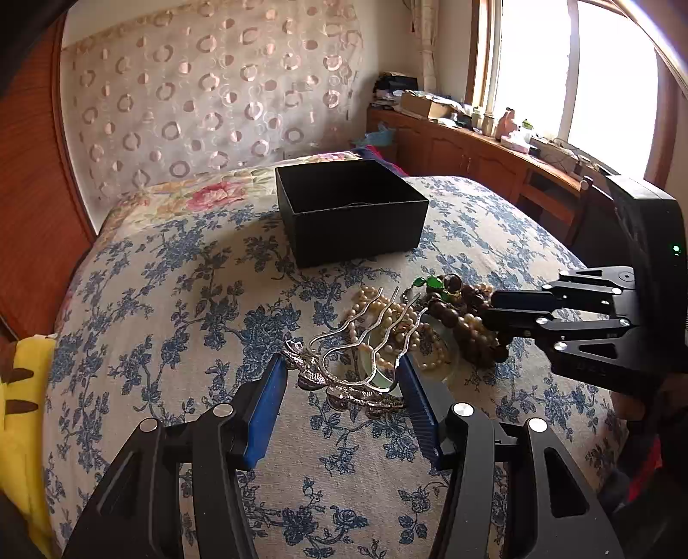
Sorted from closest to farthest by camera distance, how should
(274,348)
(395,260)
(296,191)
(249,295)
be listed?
(274,348)
(249,295)
(395,260)
(296,191)

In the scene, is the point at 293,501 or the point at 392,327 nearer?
the point at 293,501

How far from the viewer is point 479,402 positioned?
151 millimetres

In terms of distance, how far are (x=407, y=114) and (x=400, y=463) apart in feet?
6.699

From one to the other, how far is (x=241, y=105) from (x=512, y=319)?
209.7 centimetres

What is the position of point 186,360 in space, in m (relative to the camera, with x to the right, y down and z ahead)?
(-0.115, 0.050, 0.164)

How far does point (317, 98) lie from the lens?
65.24 inches

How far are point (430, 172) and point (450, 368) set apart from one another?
5.709 feet

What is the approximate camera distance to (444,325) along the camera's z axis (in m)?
0.189

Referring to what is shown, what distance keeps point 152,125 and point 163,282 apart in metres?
1.945

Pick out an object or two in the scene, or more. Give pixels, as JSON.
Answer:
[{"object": "ornate silver hair comb", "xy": [344, 382]}]

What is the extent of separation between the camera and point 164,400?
140 millimetres

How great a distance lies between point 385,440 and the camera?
0.136 meters

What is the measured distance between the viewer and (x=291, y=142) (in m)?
1.845

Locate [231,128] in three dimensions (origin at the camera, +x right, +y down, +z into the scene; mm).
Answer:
(-834, -1218, 1565)

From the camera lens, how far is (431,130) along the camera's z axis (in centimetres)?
142.8

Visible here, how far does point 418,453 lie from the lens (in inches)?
5.10

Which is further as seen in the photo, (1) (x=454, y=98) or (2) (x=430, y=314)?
(1) (x=454, y=98)
